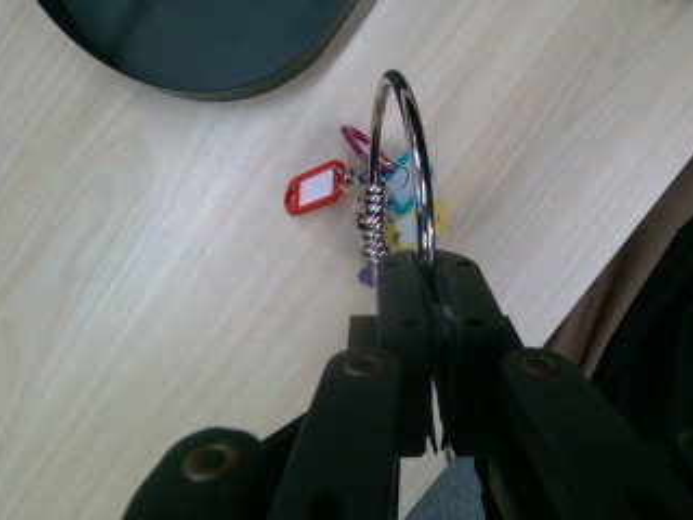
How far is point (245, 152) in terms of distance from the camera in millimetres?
251

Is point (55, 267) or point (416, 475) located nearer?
point (55, 267)

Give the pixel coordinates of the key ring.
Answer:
[401, 163]

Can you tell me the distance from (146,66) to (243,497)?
0.24 meters

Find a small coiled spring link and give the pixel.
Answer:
[371, 222]

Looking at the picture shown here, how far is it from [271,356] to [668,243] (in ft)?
0.91

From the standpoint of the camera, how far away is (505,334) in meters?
0.08

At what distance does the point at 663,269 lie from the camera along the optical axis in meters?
0.32

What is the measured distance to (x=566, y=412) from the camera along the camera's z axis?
0.06 meters

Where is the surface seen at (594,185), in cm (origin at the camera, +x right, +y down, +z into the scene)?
(14.2, -4.3, 25.8)

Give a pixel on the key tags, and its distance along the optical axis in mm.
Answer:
[315,187], 243 mm

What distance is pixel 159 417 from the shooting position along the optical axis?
0.28 m

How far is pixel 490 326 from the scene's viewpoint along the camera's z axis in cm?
7.8

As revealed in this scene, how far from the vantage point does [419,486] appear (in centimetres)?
28.7

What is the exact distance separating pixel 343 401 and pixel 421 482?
0.26 m

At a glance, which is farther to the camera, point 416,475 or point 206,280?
point 416,475

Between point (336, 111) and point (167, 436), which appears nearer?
point (336, 111)

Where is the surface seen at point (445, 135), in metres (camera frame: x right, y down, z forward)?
(0.054, -0.068, 0.252)

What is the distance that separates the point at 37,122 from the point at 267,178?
0.12m

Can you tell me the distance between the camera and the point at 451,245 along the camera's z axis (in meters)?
0.26
